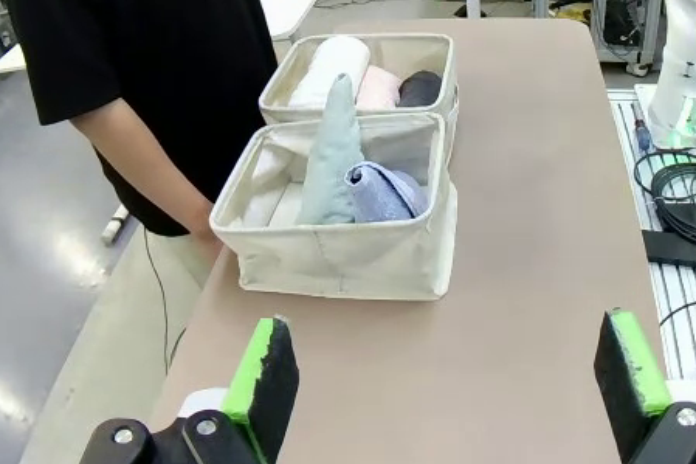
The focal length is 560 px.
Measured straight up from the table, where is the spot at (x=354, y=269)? ~54mm
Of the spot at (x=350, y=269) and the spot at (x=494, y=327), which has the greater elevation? the spot at (x=350, y=269)
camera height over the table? ~562mm
